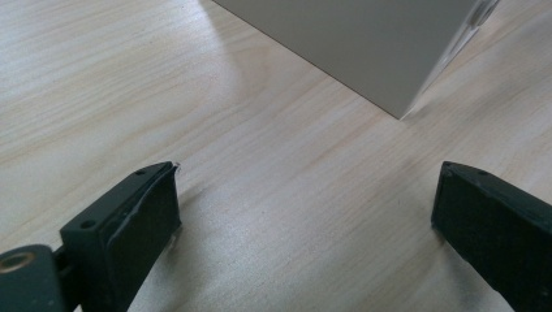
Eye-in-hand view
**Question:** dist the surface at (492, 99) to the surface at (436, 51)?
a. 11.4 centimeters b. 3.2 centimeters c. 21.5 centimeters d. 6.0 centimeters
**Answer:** d. 6.0 centimeters

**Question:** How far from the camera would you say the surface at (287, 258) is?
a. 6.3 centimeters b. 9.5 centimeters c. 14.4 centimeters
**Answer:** b. 9.5 centimeters

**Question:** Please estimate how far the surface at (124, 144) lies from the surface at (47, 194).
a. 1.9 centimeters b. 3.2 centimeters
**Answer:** b. 3.2 centimeters

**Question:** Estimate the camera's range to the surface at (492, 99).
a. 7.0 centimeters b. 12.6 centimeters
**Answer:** b. 12.6 centimeters

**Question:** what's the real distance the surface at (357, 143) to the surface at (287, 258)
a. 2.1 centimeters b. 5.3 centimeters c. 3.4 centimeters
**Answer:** b. 5.3 centimeters

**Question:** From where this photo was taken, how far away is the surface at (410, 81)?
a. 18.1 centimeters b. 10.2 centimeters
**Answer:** b. 10.2 centimeters

